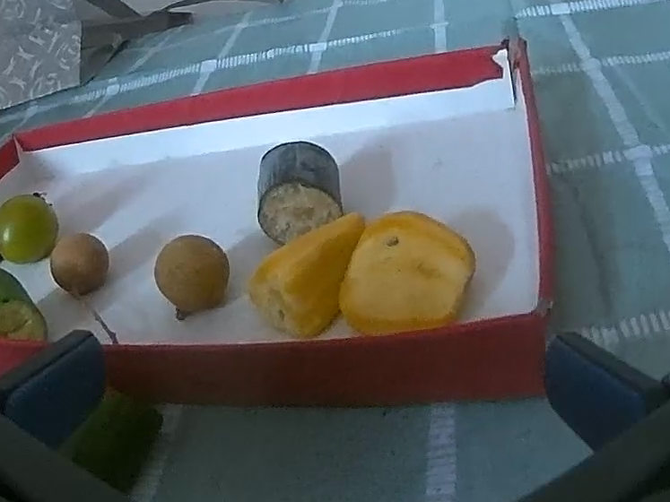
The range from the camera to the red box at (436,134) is 33 cm.
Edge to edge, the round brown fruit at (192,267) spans 3 cm.
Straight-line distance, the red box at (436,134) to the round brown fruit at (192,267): 14 cm.
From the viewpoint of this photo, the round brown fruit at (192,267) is 25 cm away.
